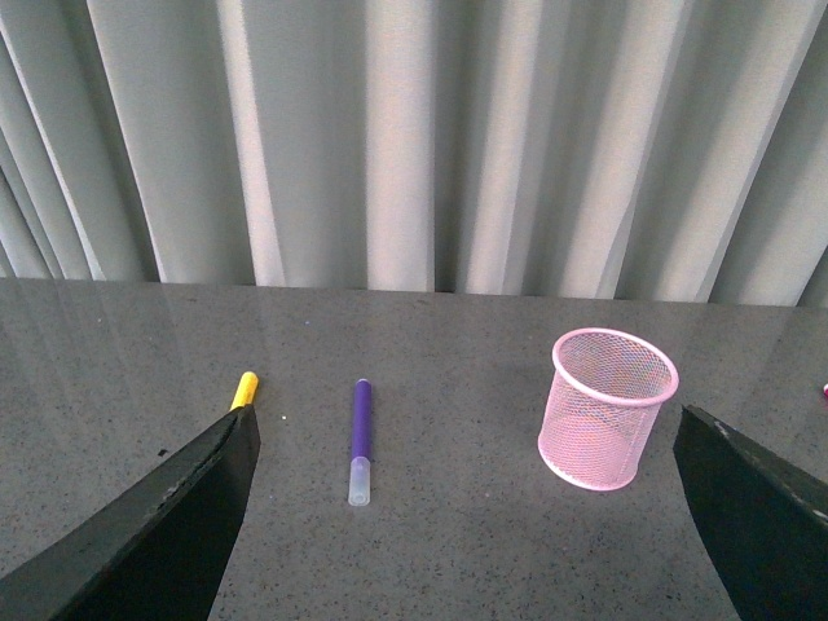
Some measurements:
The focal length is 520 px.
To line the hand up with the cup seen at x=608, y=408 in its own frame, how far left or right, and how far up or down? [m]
0.124 m right, 0.159 m down
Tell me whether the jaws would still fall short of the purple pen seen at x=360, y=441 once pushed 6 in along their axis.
yes
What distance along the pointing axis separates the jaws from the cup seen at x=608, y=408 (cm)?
19.5 cm
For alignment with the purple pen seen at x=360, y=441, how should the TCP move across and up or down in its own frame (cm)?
5.2 cm left, 23.2 cm down
